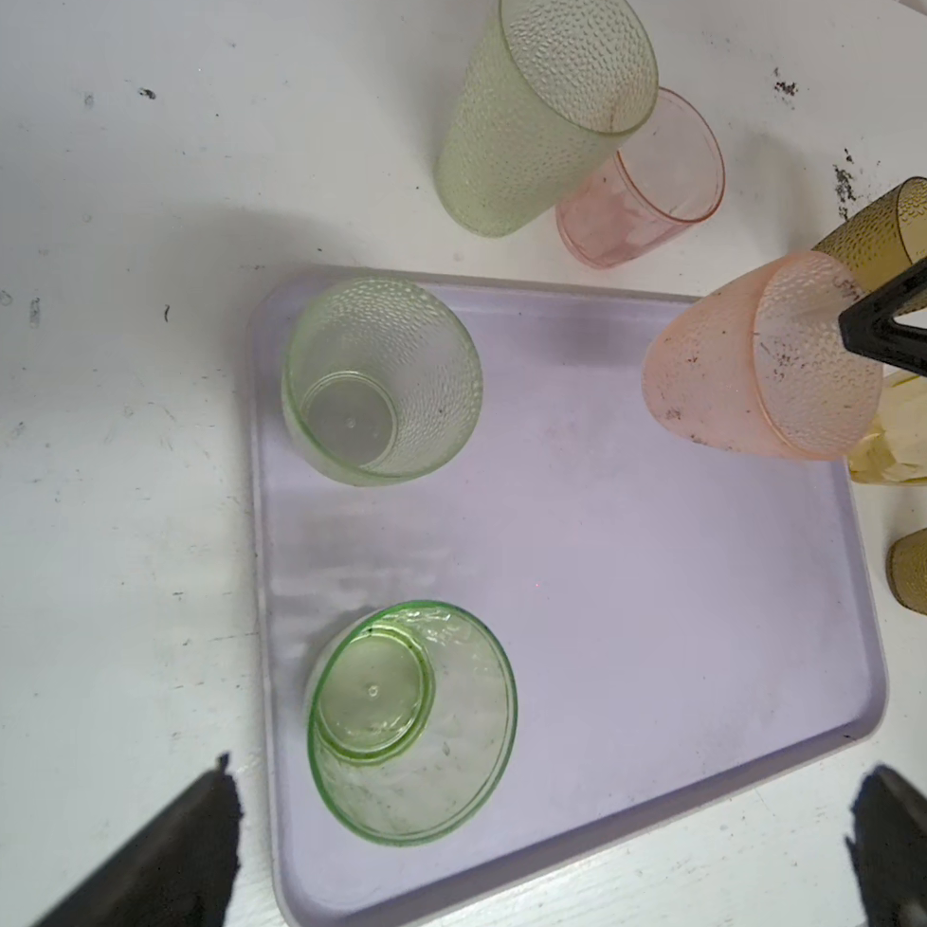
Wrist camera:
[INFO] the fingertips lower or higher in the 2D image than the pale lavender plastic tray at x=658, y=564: lower
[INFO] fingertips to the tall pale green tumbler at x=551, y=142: right: 0.6 centimetres, up: 6.9 centimetres, forward: 23.3 centimetres
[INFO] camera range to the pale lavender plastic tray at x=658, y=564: 37.3 centimetres
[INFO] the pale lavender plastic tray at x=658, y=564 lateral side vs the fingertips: right
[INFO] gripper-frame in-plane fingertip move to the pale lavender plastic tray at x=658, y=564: right: 7.0 centimetres, down: 14.3 centimetres
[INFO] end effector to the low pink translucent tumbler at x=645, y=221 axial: 28.3 centimetres
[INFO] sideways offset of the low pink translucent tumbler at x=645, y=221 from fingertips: right: 5.7 centimetres
